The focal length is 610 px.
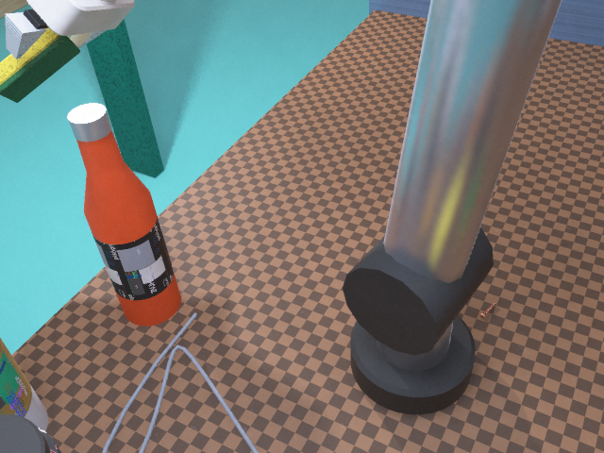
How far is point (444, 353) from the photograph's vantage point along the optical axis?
517mm

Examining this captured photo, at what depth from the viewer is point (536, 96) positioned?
2.918 ft

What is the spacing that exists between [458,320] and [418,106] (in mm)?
263

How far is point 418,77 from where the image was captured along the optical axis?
0.352 meters

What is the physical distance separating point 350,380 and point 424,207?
226mm

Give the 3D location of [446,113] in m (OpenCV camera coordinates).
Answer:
(0.081, -0.063, 0.338)

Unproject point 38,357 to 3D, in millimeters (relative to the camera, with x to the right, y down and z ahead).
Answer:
(-258, 128, 595)

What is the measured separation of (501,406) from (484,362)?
0.148 ft

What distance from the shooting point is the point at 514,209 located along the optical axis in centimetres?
71.1

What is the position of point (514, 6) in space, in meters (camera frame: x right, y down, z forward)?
(0.100, -0.104, 0.286)

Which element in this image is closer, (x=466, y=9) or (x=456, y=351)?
(x=466, y=9)

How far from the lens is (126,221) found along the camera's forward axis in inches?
20.64

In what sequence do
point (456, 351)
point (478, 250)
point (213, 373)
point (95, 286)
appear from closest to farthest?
1. point (478, 250)
2. point (456, 351)
3. point (213, 373)
4. point (95, 286)

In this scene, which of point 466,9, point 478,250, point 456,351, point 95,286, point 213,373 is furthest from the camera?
point 95,286

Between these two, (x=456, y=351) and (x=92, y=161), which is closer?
(x=92, y=161)

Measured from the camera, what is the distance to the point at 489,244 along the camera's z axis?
47.7cm

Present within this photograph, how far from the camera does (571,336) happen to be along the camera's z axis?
57.5 cm

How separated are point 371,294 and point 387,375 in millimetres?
95

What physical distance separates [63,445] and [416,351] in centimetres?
31.3

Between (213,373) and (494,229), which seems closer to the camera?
(213,373)

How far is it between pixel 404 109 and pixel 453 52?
1.904 ft

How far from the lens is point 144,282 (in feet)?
1.886

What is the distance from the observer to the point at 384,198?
74.0 cm
